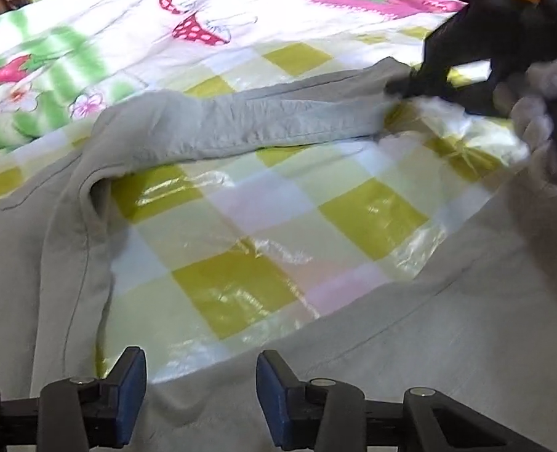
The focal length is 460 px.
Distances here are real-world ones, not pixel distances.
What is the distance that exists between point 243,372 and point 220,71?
0.355 metres

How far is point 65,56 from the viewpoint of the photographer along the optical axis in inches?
20.27

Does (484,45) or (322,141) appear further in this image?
(322,141)

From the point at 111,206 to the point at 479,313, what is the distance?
251 mm

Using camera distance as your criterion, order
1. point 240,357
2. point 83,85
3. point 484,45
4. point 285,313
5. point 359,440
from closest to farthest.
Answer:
1. point 359,440
2. point 240,357
3. point 285,313
4. point 484,45
5. point 83,85

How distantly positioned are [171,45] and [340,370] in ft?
1.584

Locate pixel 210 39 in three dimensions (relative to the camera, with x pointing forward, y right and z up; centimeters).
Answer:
(55.6, -8.0, 24.2)

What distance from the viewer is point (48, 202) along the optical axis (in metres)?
0.297

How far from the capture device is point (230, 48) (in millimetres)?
534

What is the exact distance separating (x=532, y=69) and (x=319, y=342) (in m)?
0.224

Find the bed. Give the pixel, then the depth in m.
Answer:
(256, 219), 0.297 m

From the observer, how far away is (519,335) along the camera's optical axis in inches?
8.95

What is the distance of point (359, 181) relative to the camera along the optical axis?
13.01 inches

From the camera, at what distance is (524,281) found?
254 millimetres

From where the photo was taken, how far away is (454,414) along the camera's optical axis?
0.283 ft

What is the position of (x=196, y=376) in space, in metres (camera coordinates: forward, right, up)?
(0.204, -0.037, -0.070)

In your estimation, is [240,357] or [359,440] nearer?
[359,440]

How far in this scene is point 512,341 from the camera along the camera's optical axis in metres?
0.224
